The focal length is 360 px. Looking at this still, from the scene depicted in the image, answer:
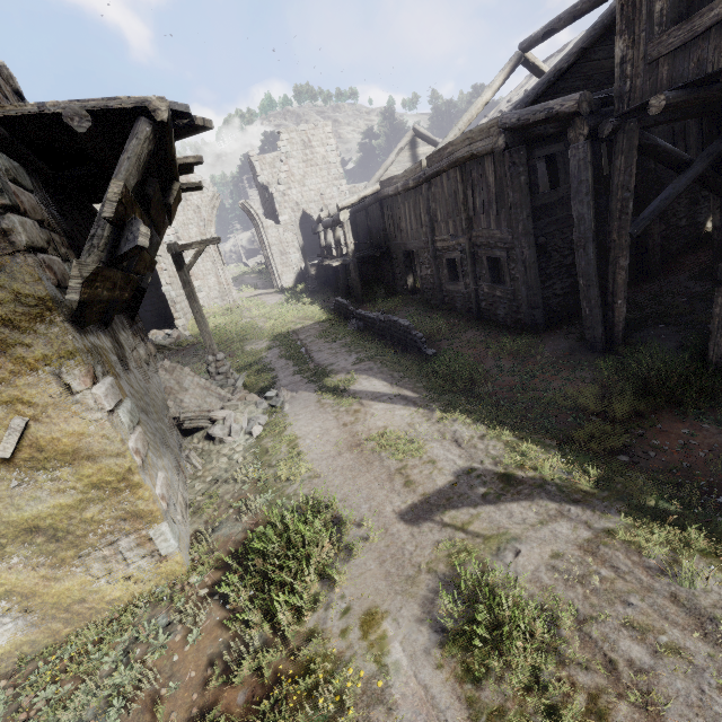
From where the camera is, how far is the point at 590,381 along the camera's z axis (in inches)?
299

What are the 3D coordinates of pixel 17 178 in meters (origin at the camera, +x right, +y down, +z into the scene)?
(-4.20, -2.23, 4.41)

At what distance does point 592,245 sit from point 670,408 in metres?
4.02

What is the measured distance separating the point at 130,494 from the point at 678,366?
9.20 metres

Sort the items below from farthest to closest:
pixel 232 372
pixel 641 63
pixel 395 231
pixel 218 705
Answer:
1. pixel 395 231
2. pixel 232 372
3. pixel 641 63
4. pixel 218 705

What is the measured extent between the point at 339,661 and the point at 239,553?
6.69 feet

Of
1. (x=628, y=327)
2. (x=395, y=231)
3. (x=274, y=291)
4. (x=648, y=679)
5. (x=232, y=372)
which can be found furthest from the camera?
(x=274, y=291)

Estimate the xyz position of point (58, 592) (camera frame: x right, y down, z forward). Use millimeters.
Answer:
(-3927, 3005, 4680)

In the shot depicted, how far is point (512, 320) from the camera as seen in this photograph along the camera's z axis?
37.8 ft

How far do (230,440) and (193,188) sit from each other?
637 cm

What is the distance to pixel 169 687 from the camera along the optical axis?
396 cm

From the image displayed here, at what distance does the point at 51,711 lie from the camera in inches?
159

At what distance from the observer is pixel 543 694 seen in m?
3.10

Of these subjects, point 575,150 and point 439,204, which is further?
point 439,204

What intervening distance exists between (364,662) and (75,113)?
7121 millimetres

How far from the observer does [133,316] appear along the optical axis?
823 cm

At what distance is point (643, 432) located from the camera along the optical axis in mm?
5949

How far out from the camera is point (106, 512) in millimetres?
4754

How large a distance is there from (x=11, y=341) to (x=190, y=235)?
24888 millimetres

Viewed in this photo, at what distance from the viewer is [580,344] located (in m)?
9.41

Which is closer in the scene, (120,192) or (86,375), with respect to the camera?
(120,192)

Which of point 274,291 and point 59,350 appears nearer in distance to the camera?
point 59,350

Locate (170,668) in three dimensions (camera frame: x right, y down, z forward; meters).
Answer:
(-2.19, 3.54, 4.16)
